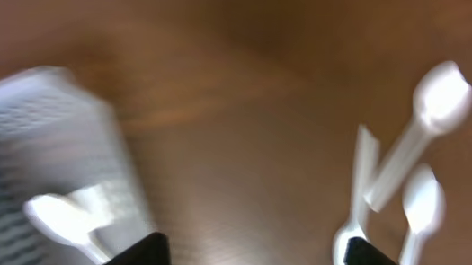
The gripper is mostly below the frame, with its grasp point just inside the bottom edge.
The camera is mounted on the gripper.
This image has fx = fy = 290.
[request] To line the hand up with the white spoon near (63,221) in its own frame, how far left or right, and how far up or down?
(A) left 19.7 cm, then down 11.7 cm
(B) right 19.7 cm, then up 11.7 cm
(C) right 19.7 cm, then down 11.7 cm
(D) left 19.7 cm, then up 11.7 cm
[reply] (A) left 19.7 cm, then down 11.7 cm
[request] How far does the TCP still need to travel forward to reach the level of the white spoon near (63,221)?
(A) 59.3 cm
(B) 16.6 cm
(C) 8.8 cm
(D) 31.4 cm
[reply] (B) 16.6 cm
